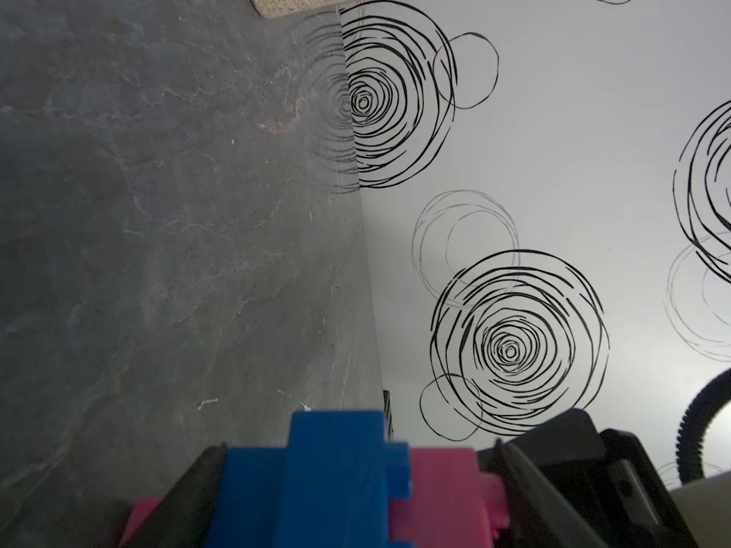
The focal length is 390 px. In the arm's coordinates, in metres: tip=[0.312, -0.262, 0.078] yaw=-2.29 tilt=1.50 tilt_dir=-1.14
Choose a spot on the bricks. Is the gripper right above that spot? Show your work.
Bricks: at (333, 493)
Spot straight below the gripper: (91, 474)
Gap right in the image ≈ -0.028 m, after correcting for the viewing angle (in raw pixels, the point is right of the landing spot)
Gap up in the image ≈ -0.010 m
Image right, in the arm's axes = (cos(yaw), sin(yaw)) = (cos(-2.29), sin(-2.29)) = (-0.659, -0.752)
Image up, in the arm's axes = (-sin(yaw), cos(yaw)) = (0.752, -0.659)
Move = gap right · image right + gap up · image up = -0.028 · (-0.659, -0.752) + (-0.010) · (0.752, -0.659) = (0.011, 0.028) m
Goal = tip + move = (0.312, -0.262) + (0.011, 0.028) = (0.323, -0.234) m
Length of the move = √(0.011² + 0.028²) = 0.030 m
Lined up (within 0.02 m)? 0.030 ≥ 0.02, so no
